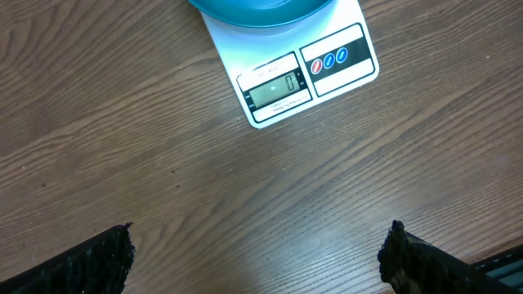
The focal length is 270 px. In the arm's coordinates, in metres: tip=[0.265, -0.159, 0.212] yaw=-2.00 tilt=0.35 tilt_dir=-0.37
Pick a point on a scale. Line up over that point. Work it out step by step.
Scale: pixel (295, 64)
Spot straight below the gripper: (265, 157)
Offset right in the picture ≈ 0.031 m
Offset up in the picture ≈ 0.103 m
Picture right, in the arm's axes = (cos(yaw), sin(yaw)) = (cos(-2.00), sin(-2.00)) = (-0.416, -0.909)
Picture up, in the arm's axes = (-sin(yaw), cos(yaw)) = (0.909, -0.416)
Move = offset right × picture right + offset up × picture up = 0.031 × (-0.416, -0.909) + 0.103 × (0.909, -0.416) = (0.081, -0.071) m
Target = tip + move = (0.265, -0.159) + (0.081, -0.071) = (0.346, -0.230) m
Length of the move = √(0.081² + (-0.071)²) = 0.108 m
Lined up before moving (within 0.02 m)? 0.108 ≥ 0.02, so no
